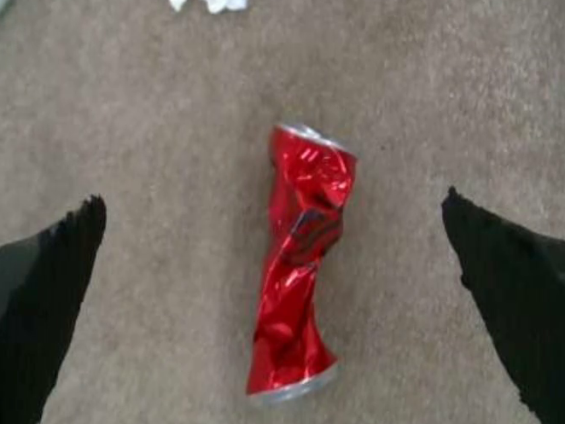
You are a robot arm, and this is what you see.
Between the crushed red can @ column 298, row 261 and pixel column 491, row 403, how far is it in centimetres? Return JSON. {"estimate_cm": 15.1}
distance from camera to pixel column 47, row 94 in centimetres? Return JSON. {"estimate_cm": 29.2}
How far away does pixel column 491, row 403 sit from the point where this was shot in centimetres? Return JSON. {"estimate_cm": 28.3}
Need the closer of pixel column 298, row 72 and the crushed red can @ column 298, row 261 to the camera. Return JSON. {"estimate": "crushed red can @ column 298, row 261"}
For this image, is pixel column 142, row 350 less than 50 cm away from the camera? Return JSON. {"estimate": true}
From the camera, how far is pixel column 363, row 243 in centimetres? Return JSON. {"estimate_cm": 28.8}
